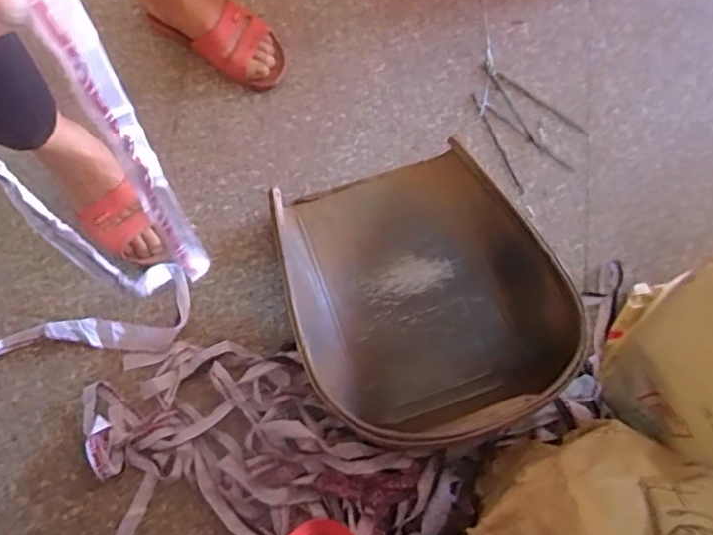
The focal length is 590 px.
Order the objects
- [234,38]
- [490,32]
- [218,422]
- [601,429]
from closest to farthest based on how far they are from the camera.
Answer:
[601,429]
[218,422]
[234,38]
[490,32]

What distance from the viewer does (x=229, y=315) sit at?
791mm

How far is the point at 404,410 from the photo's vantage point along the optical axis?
0.778 metres

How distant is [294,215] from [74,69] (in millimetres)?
547

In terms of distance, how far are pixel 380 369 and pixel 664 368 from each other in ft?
1.072

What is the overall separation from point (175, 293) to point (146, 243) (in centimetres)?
7.7

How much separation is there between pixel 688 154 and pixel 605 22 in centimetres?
24.1

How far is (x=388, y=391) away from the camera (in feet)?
2.572

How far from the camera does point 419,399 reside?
79.2 centimetres

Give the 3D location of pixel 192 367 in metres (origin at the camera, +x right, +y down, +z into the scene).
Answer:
(-0.215, 0.130, 0.763)

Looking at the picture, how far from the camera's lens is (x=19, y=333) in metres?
0.748

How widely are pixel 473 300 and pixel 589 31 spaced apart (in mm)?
486

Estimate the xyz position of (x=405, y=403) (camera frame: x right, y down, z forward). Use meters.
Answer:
(0.063, 0.178, 0.784)

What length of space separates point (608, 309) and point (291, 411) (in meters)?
0.455

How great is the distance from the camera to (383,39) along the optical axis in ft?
3.004

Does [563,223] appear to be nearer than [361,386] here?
No

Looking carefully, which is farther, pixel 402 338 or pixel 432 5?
pixel 432 5

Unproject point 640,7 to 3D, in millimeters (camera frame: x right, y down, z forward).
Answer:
(448, -412, 966)

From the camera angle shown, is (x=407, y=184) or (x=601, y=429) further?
(x=407, y=184)

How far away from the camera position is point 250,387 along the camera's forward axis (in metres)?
0.750

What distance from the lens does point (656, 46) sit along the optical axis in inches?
38.17

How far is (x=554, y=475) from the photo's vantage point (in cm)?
61.2

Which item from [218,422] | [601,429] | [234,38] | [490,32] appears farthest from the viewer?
[490,32]
